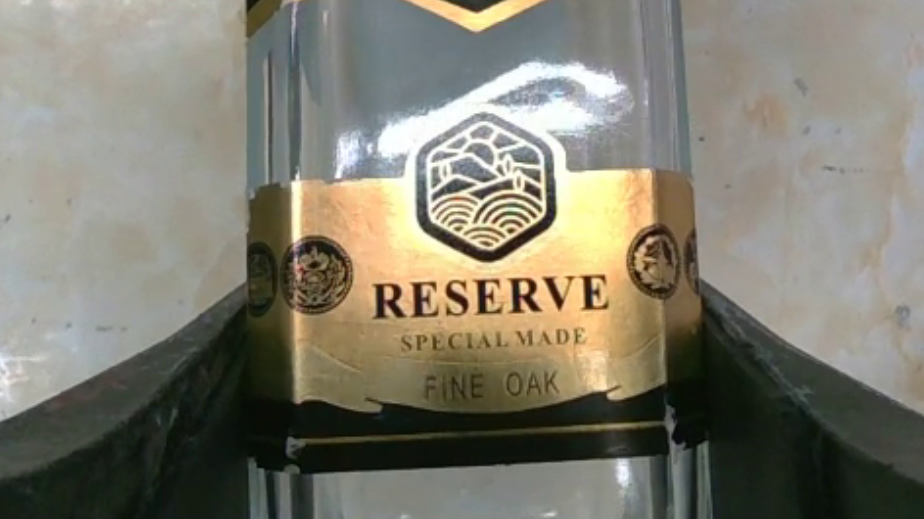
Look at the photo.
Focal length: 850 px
The brown label @ x=474, y=288: how wide? Use millimetres. No need to be exact. Number only. Answer: 40
how long the brown label @ x=474, y=288 is? Use millimetres. No need to be exact. Number only. Answer: 58
Depth reading at the bottle? Use millimetres. No need to be exact. Number only. Answer: 106
what depth is the brown label @ x=474, y=288 at
Use millimetres. No need to be exact. Number only. Answer: 108
